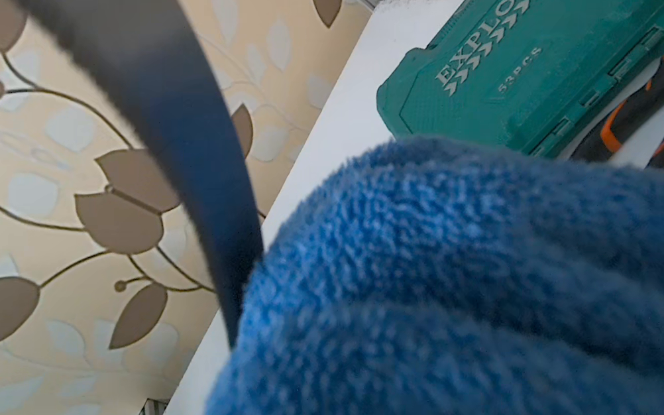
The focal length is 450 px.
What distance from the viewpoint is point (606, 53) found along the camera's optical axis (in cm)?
29.1

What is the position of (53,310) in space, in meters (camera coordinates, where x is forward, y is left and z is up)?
(0.673, 0.421, -0.140)

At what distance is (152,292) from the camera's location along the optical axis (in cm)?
73.3

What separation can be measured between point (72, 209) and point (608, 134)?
66.2cm

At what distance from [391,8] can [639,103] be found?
430 millimetres

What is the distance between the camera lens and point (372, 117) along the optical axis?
1.863ft

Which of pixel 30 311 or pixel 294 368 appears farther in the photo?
pixel 30 311

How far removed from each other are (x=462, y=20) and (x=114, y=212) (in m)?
0.554

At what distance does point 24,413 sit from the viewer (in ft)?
2.286

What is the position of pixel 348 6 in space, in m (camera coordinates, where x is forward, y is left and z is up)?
(0.740, -0.028, 0.330)

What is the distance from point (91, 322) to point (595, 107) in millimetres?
717

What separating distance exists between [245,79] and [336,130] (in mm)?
189

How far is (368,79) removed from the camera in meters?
0.619

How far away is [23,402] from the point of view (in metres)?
0.691

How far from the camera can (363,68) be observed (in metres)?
0.644

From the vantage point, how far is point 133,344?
0.743 m

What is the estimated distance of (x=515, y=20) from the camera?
13.68 inches

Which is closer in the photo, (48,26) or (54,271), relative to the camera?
(48,26)

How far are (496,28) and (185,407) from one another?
60.2 cm

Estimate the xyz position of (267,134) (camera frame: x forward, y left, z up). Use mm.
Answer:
(742, 111, 119)
